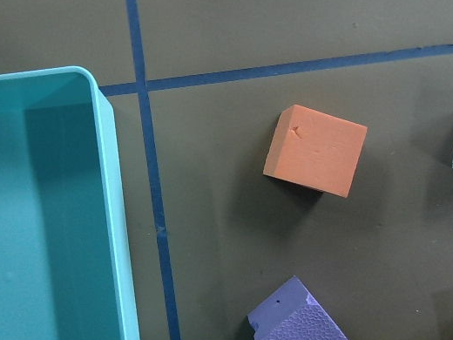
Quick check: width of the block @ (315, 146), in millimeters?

approximately 72mm

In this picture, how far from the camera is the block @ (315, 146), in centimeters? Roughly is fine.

approximately 33cm

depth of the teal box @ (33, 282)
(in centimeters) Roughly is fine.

approximately 37cm

